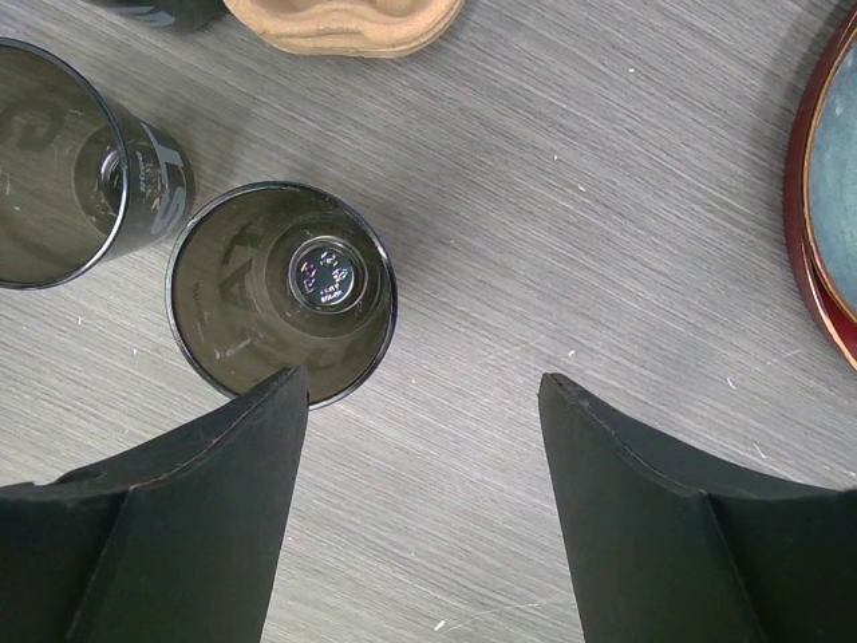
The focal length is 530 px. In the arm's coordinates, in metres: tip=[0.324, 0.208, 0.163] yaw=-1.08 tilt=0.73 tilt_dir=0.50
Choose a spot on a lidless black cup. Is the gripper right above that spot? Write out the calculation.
Lidless black cup: at (97, 184)
Spot straight below the gripper: (426, 315)
Error right in the picture ≈ -0.177 m
Error up in the picture ≈ 0.071 m
Picture right, in the arm's axes = (cos(yaw), sin(yaw)) = (cos(-1.08), sin(-1.08)) = (0.471, -0.882)
Picture up, in the arm's axes = (-sin(yaw), cos(yaw)) = (0.882, 0.471)
Move = error right · picture right + error up · picture up = -0.177 · (0.471, -0.882) + 0.071 · (0.882, 0.471) = (-0.021, 0.190) m
New position = tip + move = (0.324, 0.208) + (-0.021, 0.190) = (0.303, 0.398) m
Length of the move = √((-0.021)² + 0.190²) = 0.191 m
Lined up (within 0.02 m)? 0.191 ≥ 0.02, so no
